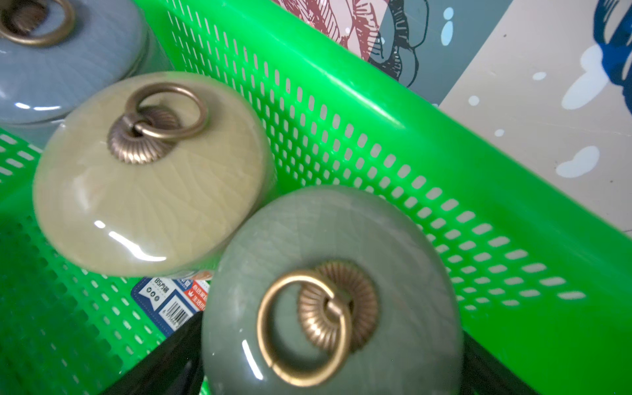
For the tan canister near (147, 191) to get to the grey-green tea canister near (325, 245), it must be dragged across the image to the right.
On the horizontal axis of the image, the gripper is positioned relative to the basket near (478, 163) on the left.
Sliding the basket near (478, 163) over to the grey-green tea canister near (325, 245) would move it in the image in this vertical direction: down.
